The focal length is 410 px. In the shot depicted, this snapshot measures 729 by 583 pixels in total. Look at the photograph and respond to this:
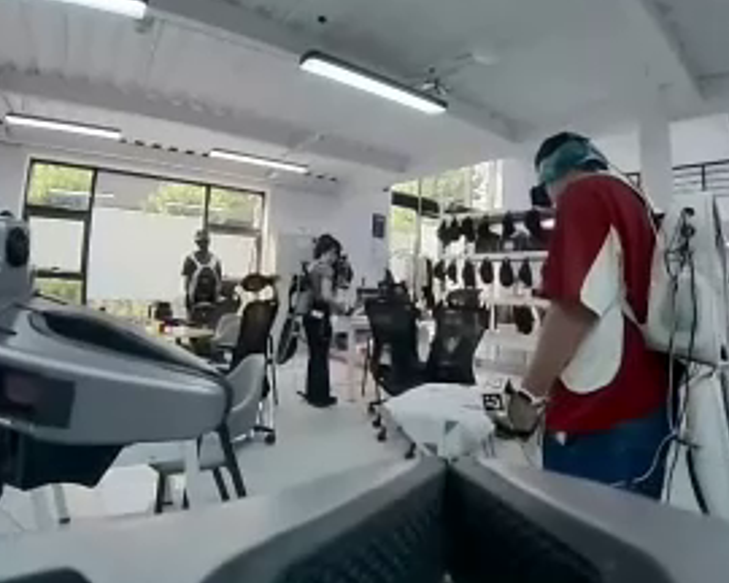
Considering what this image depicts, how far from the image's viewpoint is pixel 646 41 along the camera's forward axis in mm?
1989

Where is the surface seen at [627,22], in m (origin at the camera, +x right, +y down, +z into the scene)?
(1.586, -1.704, 1.863)

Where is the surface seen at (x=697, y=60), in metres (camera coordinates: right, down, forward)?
(2.348, -1.686, 2.014)

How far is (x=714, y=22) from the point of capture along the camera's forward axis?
1.594m

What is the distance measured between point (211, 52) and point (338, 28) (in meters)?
1.102

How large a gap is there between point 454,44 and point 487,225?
165.5 cm

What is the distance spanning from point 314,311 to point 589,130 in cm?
296.9

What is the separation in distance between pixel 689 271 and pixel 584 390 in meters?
0.356

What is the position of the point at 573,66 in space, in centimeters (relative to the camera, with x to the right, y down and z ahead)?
(153.1, -172.4, 250.8)

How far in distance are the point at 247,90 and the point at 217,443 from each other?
316.7 centimetres

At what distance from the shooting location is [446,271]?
3867 mm

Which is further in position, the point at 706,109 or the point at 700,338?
the point at 706,109

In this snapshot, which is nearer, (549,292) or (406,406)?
(549,292)

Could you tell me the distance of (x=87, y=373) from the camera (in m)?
0.136

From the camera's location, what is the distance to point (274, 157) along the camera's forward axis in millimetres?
4794

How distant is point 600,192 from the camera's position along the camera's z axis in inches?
31.28

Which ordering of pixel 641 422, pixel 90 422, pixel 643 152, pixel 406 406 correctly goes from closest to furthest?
pixel 90 422 < pixel 641 422 < pixel 406 406 < pixel 643 152

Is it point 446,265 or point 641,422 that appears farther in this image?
point 446,265

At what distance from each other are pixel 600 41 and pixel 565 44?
0.813 ft

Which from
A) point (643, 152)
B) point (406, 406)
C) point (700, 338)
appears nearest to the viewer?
point (700, 338)

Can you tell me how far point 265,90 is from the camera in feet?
11.630

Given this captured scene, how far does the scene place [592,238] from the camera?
2.556 ft

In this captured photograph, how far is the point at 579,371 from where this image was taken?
813 millimetres
